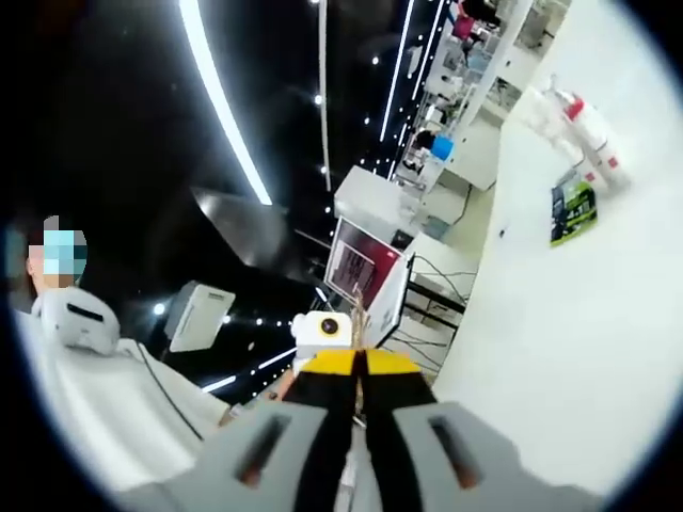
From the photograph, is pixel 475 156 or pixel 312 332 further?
pixel 475 156

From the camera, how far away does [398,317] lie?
485 millimetres

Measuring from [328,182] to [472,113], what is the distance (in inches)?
124.79

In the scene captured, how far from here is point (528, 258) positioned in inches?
13.31

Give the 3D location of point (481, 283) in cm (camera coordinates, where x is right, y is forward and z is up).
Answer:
(31.4, 50.0, -8.5)

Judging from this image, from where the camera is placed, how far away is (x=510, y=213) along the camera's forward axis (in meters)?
0.484

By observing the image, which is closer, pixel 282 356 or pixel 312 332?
pixel 312 332

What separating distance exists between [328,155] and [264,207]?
3.767 meters

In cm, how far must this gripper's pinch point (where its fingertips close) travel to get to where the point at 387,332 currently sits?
39.0

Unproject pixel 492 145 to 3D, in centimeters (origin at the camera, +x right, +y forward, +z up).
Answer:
(160.7, 210.5, 124.3)

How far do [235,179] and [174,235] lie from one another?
97.9 cm

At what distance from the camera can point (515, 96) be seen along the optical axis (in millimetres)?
2359

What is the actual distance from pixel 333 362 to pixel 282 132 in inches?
125.77

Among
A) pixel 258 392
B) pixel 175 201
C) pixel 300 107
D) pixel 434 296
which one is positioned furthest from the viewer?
pixel 258 392

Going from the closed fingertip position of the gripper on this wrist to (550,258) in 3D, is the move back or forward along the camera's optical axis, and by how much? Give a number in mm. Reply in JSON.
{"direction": "forward", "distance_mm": 144}

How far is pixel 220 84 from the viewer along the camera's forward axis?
43.27 inches

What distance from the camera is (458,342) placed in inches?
18.15

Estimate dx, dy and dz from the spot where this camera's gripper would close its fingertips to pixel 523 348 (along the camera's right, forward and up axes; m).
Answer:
(0.240, 0.118, -0.094)

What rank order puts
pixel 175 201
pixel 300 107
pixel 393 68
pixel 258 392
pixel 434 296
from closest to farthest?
pixel 434 296
pixel 175 201
pixel 300 107
pixel 393 68
pixel 258 392

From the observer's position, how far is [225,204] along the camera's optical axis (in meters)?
0.558

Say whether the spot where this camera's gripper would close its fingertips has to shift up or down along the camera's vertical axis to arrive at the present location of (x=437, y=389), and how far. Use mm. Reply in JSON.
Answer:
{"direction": "down", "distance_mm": 267}

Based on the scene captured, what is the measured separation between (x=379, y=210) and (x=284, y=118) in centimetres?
274.9

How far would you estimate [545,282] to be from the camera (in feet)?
0.863

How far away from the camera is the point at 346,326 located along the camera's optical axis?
0.856 feet

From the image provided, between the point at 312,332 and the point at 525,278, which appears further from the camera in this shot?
the point at 525,278

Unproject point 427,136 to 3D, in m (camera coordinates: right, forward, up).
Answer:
(1.490, 4.182, 2.433)

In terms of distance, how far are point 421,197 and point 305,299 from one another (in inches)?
149.22
